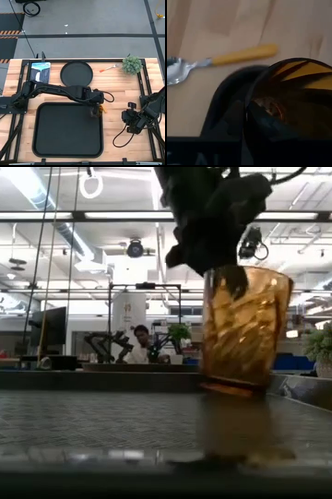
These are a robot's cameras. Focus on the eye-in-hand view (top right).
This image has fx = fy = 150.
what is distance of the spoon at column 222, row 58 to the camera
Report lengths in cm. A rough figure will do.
It's about 22 centimetres away.
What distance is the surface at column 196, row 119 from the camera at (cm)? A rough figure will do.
Looks like 21 centimetres.
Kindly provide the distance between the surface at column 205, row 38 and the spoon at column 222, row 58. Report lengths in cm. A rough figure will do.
It's about 4 centimetres.
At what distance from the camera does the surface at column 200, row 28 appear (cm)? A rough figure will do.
22 centimetres.
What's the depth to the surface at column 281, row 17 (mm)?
The depth is 237 millimetres.
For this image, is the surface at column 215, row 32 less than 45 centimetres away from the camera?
yes
